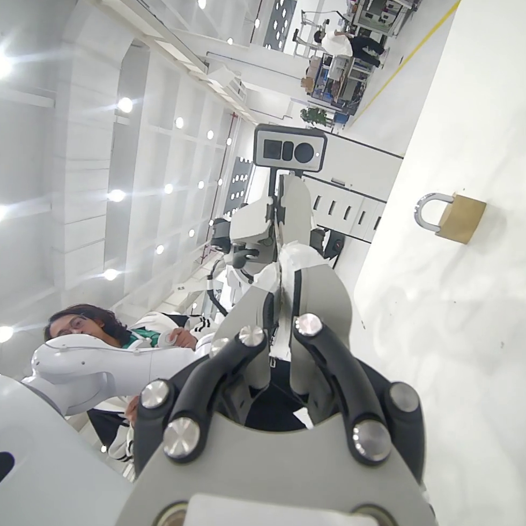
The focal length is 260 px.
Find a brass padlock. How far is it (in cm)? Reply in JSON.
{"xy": [460, 217], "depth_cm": 25.7}
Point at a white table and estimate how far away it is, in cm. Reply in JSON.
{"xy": [512, 342], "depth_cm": 18.5}
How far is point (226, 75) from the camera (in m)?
4.69
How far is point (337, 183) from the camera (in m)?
2.28
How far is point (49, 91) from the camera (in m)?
2.52
